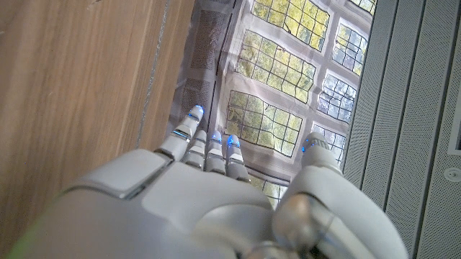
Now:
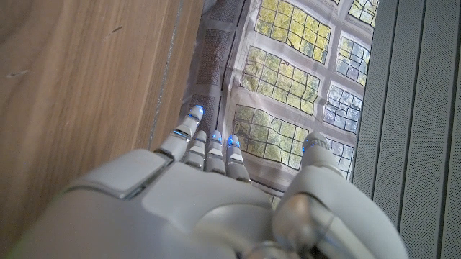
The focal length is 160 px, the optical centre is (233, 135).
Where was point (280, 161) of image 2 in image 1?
[273, 148]
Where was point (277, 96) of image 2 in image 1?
[272, 83]
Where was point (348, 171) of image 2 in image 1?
[338, 159]
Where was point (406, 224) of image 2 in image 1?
[390, 213]
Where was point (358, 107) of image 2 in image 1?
[352, 97]
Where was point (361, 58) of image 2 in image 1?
[358, 47]
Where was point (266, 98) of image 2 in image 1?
[261, 84]
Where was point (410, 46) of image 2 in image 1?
[409, 37]
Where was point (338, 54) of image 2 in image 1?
[335, 42]
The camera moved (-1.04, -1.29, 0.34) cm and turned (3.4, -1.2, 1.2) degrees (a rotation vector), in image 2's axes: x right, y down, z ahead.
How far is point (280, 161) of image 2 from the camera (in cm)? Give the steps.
Same point in image 1: (273, 148)
Lens distortion: small
Without the rotation = (273, 148) rotated by (-3.4, 1.2, -1.2) degrees = (277, 157)
Disparity in y = 157 - 161 = -4 px, too small to triangulate
Depth ~ 61.1 cm
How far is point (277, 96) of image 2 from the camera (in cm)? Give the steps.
Same point in image 1: (272, 83)
Lens distortion: small, but non-square pixels can throw off triangulation
Depth ~ 65.1 cm
